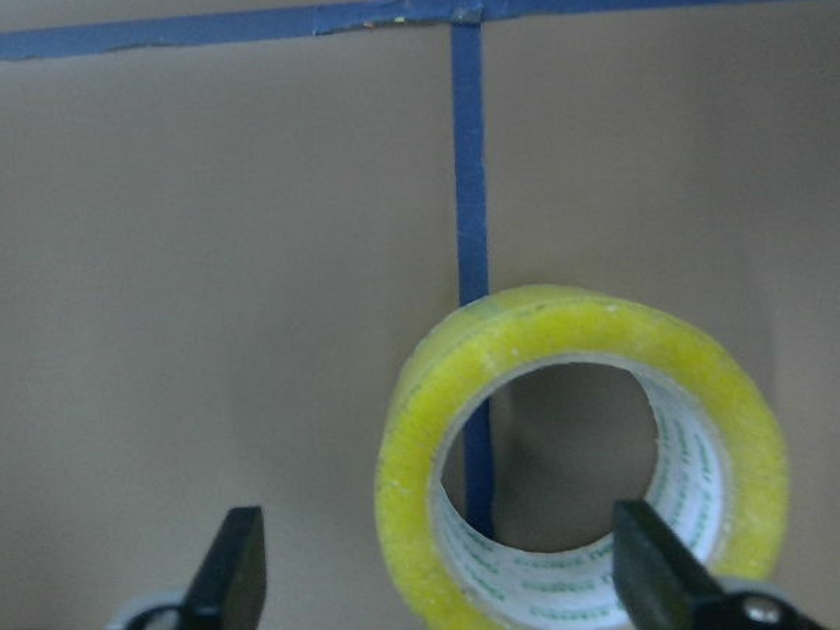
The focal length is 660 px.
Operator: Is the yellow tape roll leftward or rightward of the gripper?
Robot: right
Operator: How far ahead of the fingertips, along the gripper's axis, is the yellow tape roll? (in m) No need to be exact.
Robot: 0.02 m
